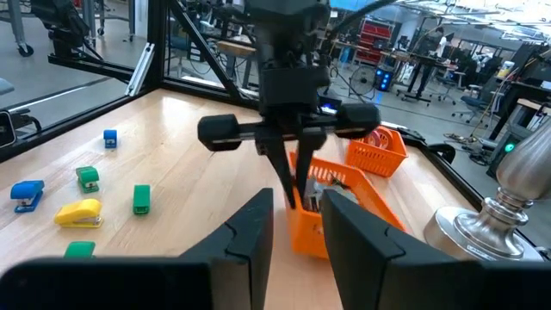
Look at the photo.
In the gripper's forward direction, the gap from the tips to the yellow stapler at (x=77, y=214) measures 13.6 cm.
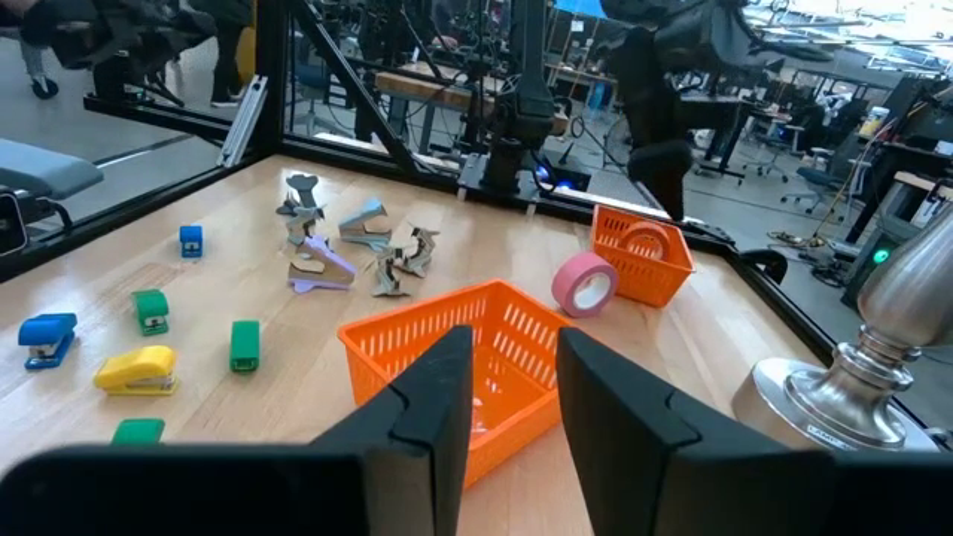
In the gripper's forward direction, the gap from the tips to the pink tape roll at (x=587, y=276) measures 32.4 cm.
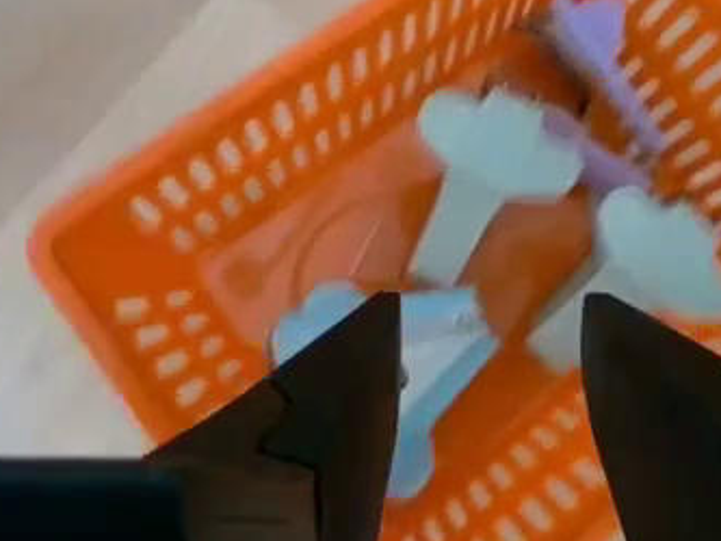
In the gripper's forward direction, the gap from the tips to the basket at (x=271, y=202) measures 7.7 cm.
